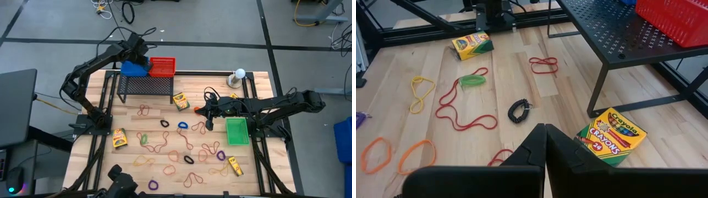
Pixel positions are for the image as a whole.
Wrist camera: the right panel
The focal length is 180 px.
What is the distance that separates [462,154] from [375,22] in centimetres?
53.7

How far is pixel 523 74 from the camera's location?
43.5 cm

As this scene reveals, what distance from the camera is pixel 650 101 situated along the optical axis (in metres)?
0.363

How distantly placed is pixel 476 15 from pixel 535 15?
20.3 centimetres

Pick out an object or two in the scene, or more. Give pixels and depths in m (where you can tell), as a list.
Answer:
- crayon box (612, 136): 0.287 m
- black coiled band (518, 110)

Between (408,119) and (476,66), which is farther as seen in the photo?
(476,66)

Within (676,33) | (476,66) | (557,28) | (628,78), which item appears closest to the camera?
(676,33)

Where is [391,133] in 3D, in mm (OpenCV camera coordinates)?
(-266, 64, 337)

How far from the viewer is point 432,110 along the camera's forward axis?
37.1 centimetres

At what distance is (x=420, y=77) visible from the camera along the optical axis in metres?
0.441

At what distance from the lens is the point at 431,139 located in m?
0.327

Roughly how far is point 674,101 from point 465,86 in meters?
0.451

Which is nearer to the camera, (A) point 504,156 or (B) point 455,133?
(A) point 504,156

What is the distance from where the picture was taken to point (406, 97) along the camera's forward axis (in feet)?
1.305

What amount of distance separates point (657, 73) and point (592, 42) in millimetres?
256

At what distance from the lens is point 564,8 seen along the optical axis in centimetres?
36.6

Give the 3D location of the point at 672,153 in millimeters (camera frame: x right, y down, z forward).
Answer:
(235, 88, 293)

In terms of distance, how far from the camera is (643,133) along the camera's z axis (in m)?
0.289
